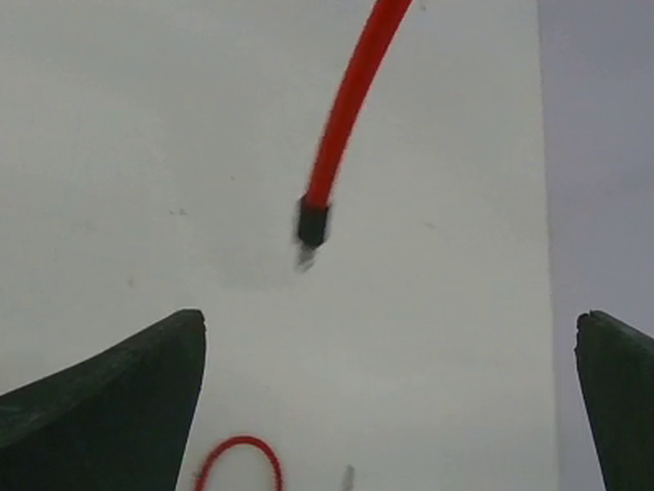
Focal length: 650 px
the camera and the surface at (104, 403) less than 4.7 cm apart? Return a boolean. false
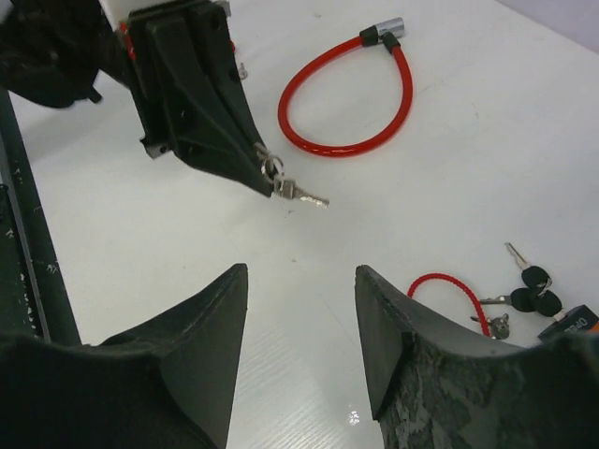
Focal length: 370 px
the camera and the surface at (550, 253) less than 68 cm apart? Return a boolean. true
